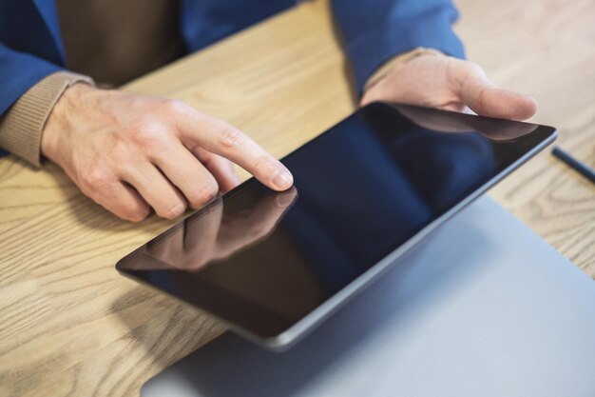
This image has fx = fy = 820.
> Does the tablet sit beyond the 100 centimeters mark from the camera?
no
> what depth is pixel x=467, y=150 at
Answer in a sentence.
The range from the camera to pixel x=467, y=150 is 47.0 centimeters.
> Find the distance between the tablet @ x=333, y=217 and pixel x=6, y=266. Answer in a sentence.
Pixel x=6, y=266 lies at a distance from the tablet @ x=333, y=217 of about 19.8 centimeters.
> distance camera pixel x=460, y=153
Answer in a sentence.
The estimated depth of pixel x=460, y=153 from the camera is 47.0 centimeters.
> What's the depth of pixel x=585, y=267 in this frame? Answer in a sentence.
The image puts pixel x=585, y=267 at a depth of 48.4 centimeters.
